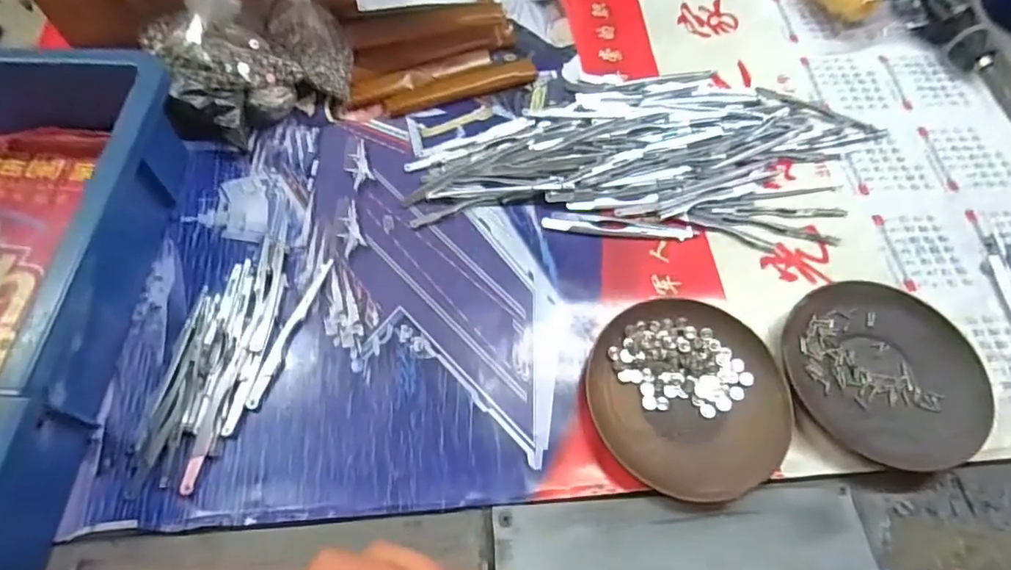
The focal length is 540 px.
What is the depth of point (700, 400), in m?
0.31
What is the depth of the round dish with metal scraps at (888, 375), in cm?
33.0
